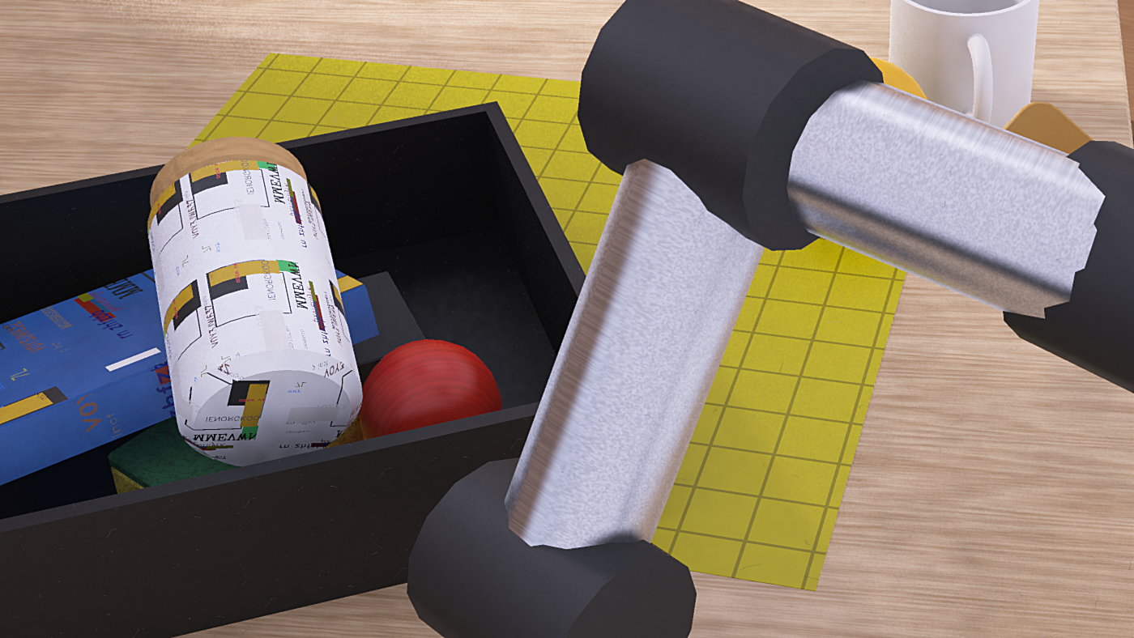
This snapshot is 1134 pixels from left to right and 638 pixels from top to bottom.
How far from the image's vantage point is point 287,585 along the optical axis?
81.6cm

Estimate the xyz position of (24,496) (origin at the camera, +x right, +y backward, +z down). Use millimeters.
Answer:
(-248, -890, 81)

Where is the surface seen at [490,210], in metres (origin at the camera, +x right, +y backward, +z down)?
(-0.041, -1.041, -0.058)

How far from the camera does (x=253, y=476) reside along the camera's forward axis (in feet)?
2.556

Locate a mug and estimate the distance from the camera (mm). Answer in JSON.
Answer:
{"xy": [968, 53], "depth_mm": 1058}

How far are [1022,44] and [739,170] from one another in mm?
524

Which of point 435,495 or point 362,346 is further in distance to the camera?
point 362,346

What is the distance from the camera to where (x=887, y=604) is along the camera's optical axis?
0.805m

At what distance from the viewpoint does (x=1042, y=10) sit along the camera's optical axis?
3.994 feet

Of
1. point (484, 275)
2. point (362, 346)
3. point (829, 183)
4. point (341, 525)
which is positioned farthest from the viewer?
point (484, 275)

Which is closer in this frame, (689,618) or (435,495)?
(689,618)

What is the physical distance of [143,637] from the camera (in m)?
0.810

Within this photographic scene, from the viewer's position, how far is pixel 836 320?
96.6cm

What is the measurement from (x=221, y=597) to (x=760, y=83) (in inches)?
13.85

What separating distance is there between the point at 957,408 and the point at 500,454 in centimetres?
23.1

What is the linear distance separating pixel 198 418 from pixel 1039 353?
0.402 m

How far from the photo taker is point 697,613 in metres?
0.807

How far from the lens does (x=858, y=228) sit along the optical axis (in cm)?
60.7
